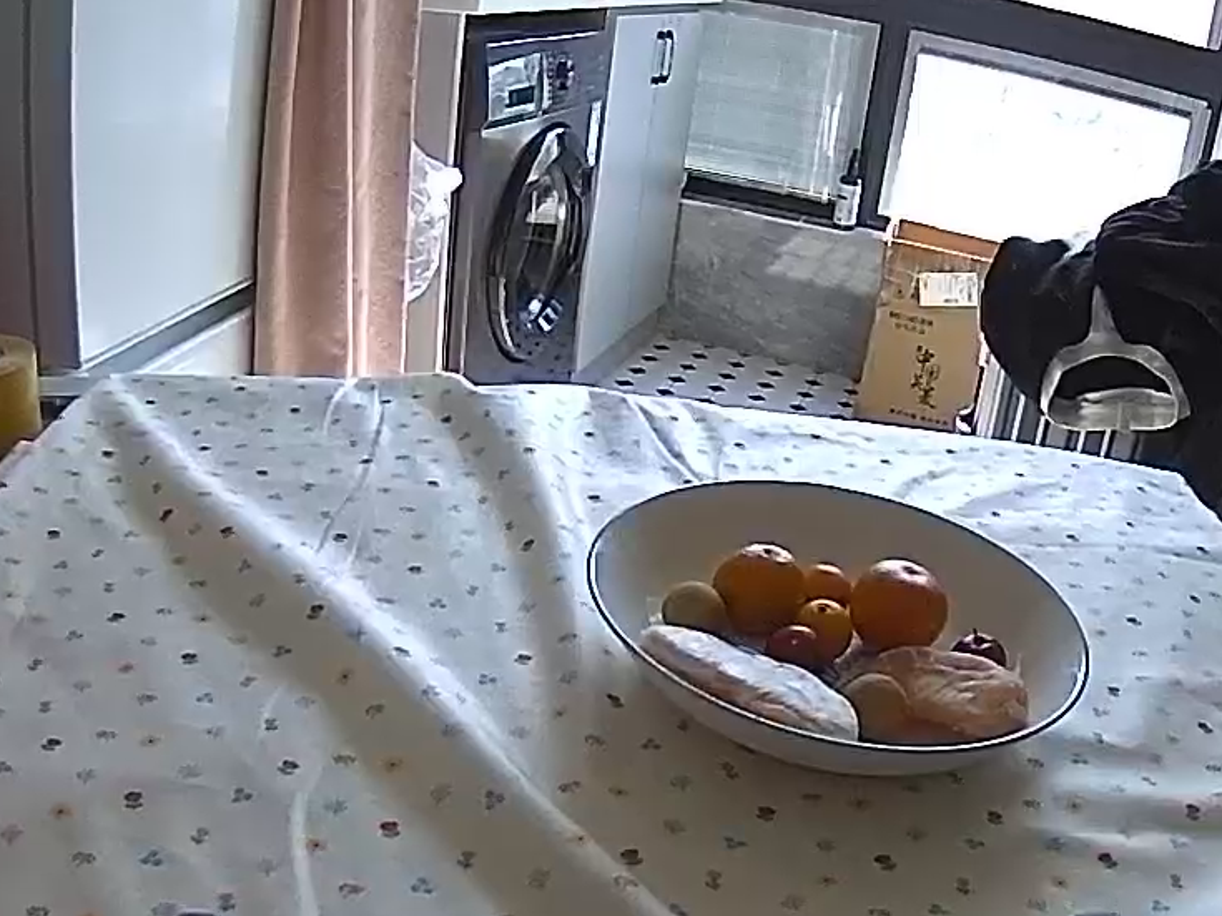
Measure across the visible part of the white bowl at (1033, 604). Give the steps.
Actual size ≈ 20.5 cm
Opposite edges: (585, 574), (1085, 686)
Size in the image = √((1085 - 585)² + (686 - 574)²) = 512 px
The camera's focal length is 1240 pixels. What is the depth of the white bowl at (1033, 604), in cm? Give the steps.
Depth = focal length × actual size / size in the image = 1240 × 20.5 / 512 = 49.6 cm
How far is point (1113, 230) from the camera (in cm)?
140.0
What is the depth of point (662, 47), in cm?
252.1
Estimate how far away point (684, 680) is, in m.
0.462
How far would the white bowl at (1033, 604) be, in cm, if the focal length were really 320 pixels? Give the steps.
Depth = focal length × actual size / size in the image = 320 × 20.5 / 512 = 12.8 cm
